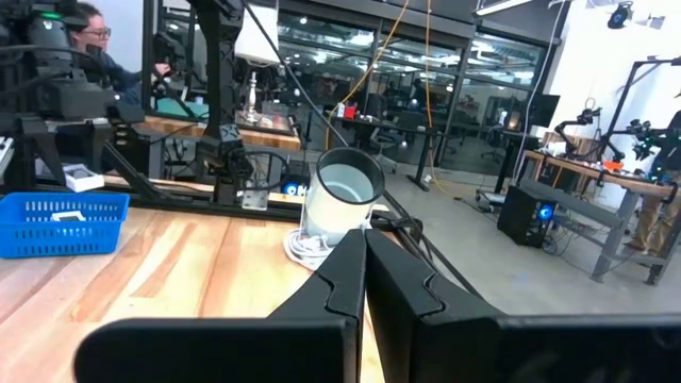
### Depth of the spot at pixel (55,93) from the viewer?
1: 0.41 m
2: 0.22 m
1

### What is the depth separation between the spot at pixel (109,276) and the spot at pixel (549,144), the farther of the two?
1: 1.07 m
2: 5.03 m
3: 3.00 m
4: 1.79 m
3

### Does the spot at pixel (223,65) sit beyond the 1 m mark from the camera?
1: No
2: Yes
1

